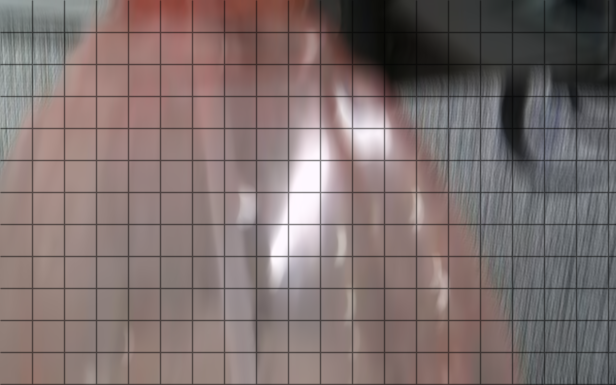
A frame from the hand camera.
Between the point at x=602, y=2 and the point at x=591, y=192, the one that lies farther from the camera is the point at x=591, y=192.
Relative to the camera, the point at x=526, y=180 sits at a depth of 665 millimetres.
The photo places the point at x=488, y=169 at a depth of 680 millimetres.
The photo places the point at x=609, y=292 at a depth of 654 millimetres.
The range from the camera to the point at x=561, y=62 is 92 millimetres.
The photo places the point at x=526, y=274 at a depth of 686 millimetres.
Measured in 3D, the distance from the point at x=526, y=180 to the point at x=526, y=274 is 113 millimetres.
